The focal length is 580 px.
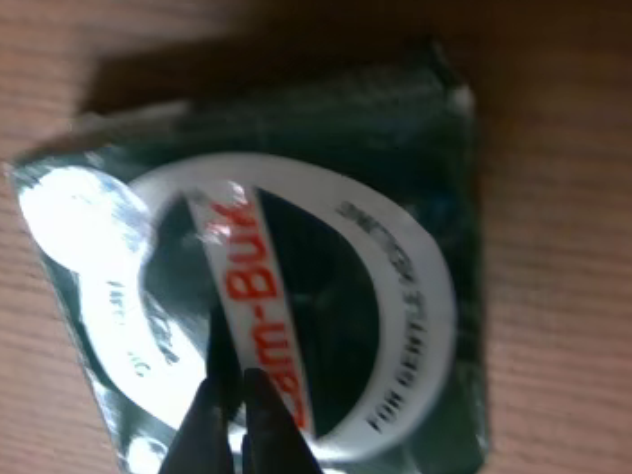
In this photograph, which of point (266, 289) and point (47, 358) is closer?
point (266, 289)

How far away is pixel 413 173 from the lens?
0.074m

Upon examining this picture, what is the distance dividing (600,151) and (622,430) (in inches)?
2.21

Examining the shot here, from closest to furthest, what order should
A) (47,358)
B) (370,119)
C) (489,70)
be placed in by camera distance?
(370,119) < (489,70) < (47,358)

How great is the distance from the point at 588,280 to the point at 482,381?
0.032 metres

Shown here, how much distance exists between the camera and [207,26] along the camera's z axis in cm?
8.9

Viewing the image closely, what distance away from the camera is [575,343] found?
0.113 meters

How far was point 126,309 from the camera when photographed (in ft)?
0.280

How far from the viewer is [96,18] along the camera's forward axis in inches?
3.49

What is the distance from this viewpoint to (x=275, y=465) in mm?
67

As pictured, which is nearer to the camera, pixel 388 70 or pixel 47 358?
pixel 388 70

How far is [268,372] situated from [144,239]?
2.8 centimetres

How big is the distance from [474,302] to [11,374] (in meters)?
0.099

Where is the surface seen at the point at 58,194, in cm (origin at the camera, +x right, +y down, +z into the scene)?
(-3.5, -0.6, 7.6)

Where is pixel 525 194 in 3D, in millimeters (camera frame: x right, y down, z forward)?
(33, -7, 100)

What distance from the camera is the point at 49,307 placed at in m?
0.114

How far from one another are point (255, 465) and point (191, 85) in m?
0.059

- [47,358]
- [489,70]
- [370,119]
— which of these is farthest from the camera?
[47,358]

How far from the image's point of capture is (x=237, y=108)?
81 mm

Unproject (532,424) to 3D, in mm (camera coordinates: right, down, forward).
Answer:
(41, 36, 121)

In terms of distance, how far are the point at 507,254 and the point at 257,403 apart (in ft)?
0.166

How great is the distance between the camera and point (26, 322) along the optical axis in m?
0.116

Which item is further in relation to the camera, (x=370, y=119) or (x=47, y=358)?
(x=47, y=358)
